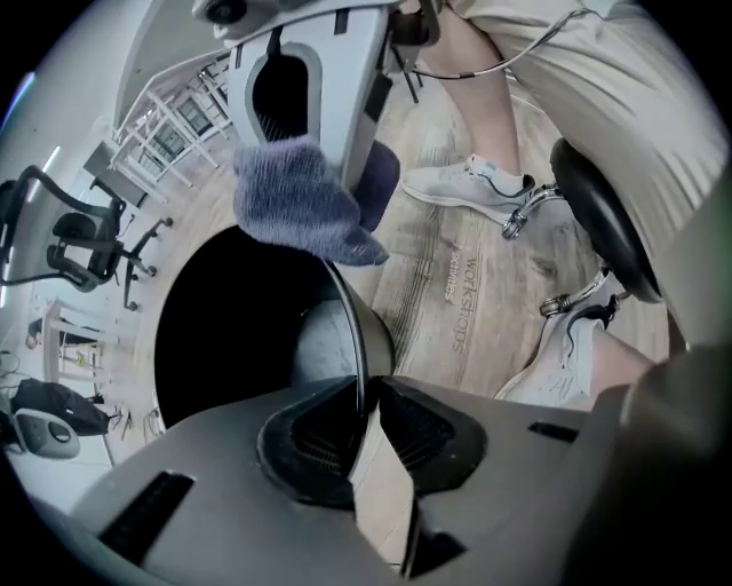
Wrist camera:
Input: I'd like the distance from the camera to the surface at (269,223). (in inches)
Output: 2.7 inches.
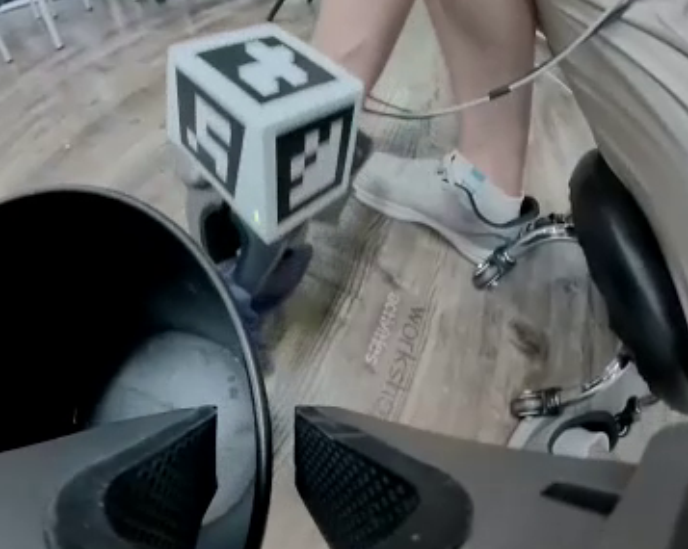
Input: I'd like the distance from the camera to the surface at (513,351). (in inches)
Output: 16.1 inches.
